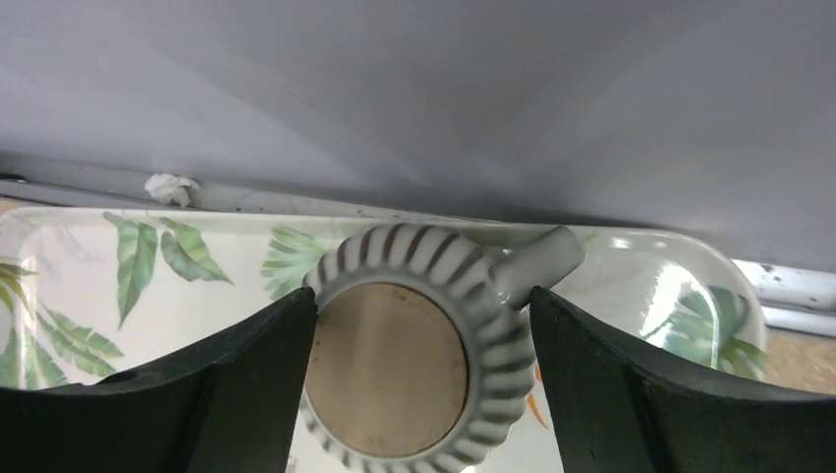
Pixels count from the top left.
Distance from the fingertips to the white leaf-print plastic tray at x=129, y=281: 215 mm.
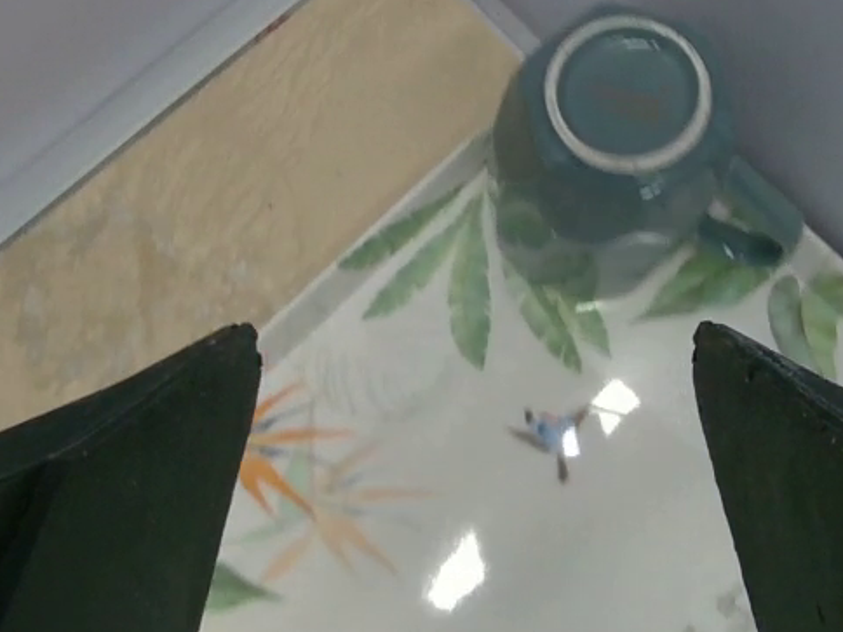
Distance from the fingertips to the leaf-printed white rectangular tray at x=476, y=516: 172 mm.
